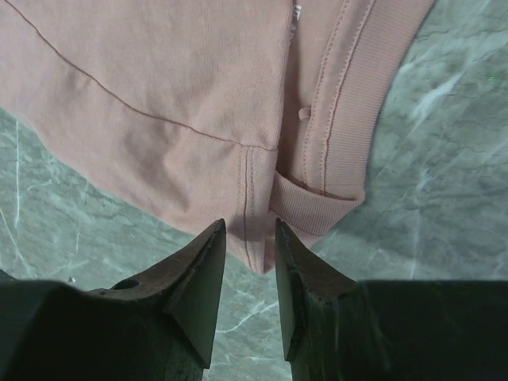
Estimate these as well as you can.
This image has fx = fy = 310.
Q: Should a person facing the camera turn right to look at the marble at pixel (431,221)?
A: no
Q: Measuring sideways from the marble at pixel (431,221), which edge of the frame, right or left, could a ruler reach only in the longest distance?
A: left
